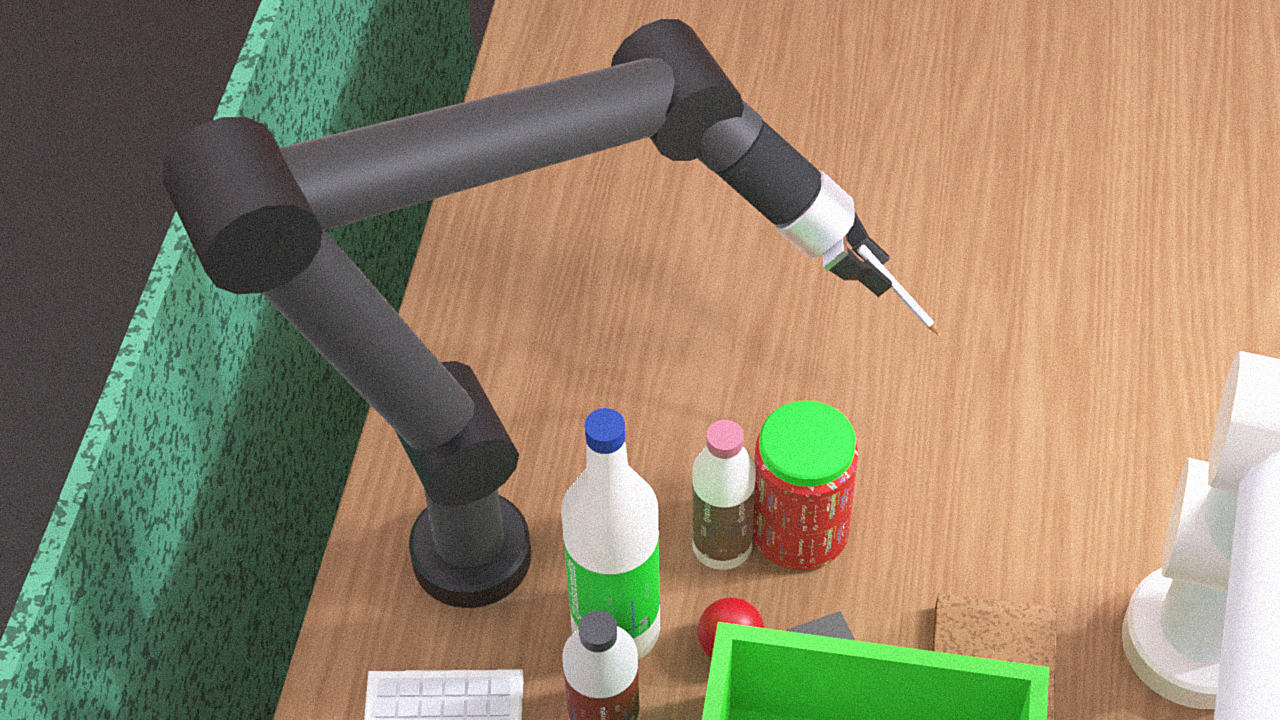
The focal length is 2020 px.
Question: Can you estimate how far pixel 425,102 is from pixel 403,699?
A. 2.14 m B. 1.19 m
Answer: B.

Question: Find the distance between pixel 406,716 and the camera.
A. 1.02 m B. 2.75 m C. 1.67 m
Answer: C.

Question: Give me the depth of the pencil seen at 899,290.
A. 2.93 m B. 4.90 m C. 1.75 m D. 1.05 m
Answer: C.

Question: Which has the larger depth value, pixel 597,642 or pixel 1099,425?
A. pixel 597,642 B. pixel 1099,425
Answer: B.

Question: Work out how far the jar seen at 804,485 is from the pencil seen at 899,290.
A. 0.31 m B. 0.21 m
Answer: B.

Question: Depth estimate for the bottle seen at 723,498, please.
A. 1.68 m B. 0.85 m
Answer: A.

